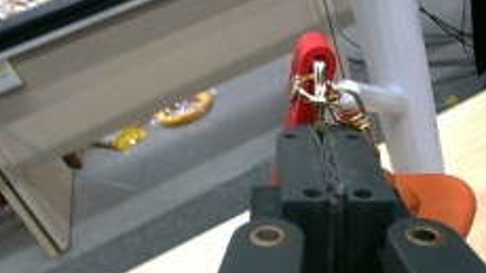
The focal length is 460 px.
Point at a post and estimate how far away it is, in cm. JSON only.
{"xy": [377, 3], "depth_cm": 13.9}
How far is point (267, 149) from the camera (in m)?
1.80
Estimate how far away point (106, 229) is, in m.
1.64
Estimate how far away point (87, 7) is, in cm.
102.7
